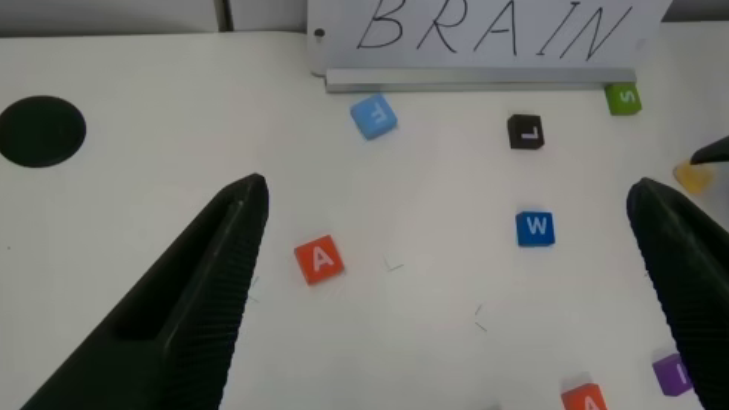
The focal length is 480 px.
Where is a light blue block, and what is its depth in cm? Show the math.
Pixel: (374, 116)
Endpoints: (363, 99), (383, 132)
Apparent size = √((383 - 363)² + (132 - 99)²) = 39 px
Actual size ≈ 3.4 cm
Depth = focal length · actual size / apparent size = 480 · 3.4 / 39 = 41.8 cm
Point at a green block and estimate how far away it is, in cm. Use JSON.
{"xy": [621, 92], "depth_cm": 49.9}
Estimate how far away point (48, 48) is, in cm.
37.7
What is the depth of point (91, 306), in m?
0.34
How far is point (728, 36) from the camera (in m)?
0.59
